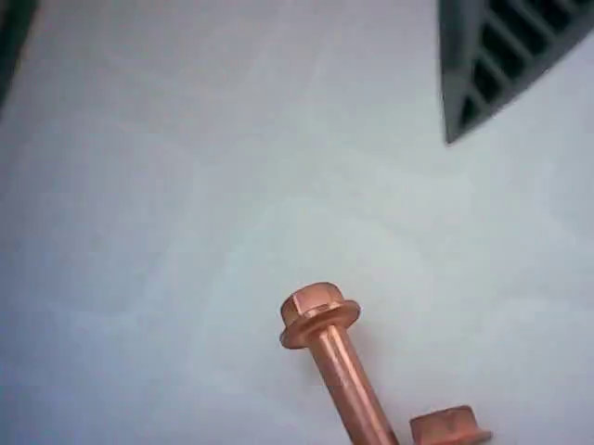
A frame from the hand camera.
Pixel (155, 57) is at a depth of 22.1 cm.
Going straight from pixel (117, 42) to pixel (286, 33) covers 8.8 cm.
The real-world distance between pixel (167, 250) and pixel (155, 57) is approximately 10.5 cm.
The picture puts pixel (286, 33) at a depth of 22.2 cm.
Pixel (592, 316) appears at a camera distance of 24.6 cm.
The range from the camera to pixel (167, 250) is 24.1 cm.
